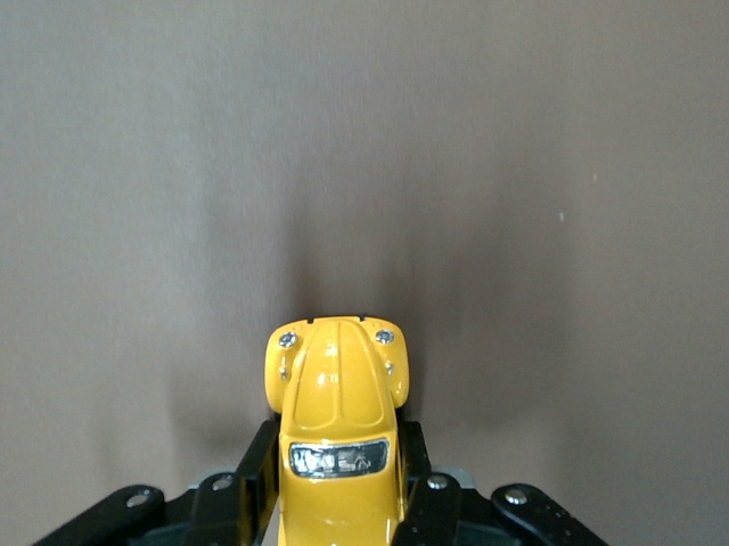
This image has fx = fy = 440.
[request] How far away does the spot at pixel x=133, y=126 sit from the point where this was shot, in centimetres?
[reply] 14.6 centimeters
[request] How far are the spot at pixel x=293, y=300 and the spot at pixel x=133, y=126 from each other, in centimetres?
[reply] 7.9 centimeters
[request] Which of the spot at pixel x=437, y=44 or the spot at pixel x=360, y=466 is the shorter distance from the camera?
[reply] The spot at pixel x=360, y=466
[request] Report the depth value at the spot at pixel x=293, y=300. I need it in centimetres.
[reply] 15.7 centimeters
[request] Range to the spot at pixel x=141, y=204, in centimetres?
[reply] 14.9 centimeters
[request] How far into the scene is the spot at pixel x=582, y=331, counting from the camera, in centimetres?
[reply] 16.9 centimeters
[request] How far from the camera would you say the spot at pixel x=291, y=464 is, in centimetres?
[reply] 12.9 centimeters
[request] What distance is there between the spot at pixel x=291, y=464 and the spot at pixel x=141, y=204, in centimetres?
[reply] 9.9 centimeters
